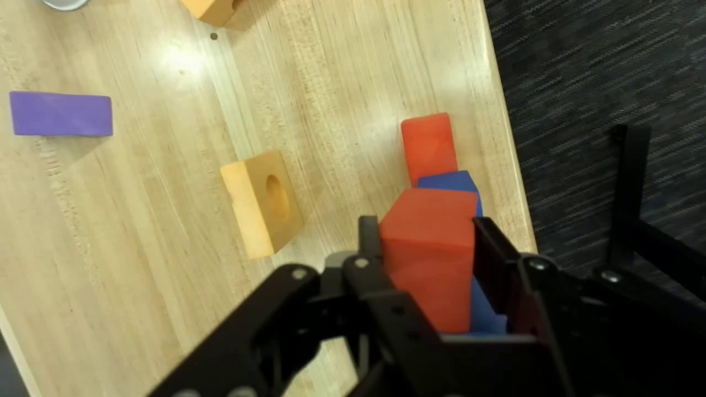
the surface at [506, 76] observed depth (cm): 123.4
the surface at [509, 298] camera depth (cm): 13.2
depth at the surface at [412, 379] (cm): 7.2
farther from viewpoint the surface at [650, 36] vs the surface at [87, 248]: surface at [650, 36]
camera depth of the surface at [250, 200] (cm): 29.7
